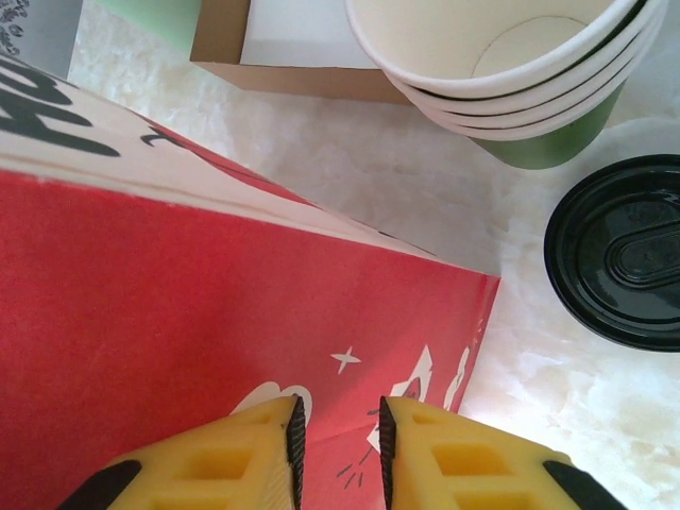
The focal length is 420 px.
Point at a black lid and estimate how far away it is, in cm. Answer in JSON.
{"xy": [612, 236], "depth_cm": 20.5}
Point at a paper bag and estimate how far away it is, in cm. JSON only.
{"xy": [177, 292], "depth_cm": 6.4}
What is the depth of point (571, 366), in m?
0.229
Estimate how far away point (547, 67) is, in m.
0.102
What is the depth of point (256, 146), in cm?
35.6
